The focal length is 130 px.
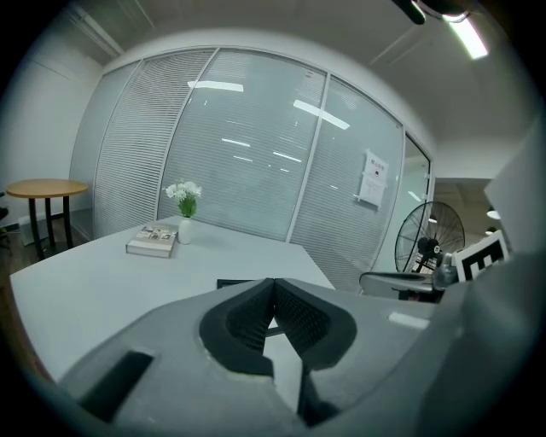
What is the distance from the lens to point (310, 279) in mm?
522

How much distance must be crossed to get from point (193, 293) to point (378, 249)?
1681 mm

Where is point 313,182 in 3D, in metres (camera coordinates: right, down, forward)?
(0.315, -0.270, 0.963)

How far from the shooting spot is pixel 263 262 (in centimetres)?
57.8

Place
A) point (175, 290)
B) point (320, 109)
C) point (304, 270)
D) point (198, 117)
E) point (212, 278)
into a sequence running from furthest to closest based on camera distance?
point (320, 109) > point (198, 117) > point (304, 270) > point (212, 278) > point (175, 290)

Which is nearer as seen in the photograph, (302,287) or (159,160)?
(302,287)

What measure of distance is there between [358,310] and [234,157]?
3.238 ft

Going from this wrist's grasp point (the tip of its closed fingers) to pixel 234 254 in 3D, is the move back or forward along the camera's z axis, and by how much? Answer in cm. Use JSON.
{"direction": "forward", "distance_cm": 46.5}

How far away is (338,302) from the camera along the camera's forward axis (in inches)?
2.48

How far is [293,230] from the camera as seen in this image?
3.262 feet

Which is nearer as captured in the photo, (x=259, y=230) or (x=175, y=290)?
(x=175, y=290)

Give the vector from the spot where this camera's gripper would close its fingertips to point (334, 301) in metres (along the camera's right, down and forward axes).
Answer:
(0.029, -0.003, -0.045)

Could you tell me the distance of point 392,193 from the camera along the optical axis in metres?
1.104

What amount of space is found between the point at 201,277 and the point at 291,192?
0.786 m

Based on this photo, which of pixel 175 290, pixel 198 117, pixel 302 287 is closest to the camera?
pixel 302 287

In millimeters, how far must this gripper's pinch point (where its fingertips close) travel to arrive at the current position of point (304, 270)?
552

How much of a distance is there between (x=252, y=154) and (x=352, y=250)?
1.241 meters

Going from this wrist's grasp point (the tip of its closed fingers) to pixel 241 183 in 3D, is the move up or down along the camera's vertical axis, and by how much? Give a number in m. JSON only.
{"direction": "up", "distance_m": 0.295}

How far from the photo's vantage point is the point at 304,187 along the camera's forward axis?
3.084 feet

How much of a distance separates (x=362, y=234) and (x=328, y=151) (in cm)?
84.4

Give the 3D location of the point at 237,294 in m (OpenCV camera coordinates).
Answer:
(-0.024, 0.052, 0.077)

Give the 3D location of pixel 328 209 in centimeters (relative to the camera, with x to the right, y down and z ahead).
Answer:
(45.3, -6.0, 101.7)

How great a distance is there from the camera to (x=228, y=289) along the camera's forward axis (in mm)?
83

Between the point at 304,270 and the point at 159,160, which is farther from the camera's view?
the point at 159,160

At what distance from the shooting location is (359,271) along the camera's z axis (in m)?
1.199

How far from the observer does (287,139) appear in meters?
0.880

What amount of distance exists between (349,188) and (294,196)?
0.515 metres
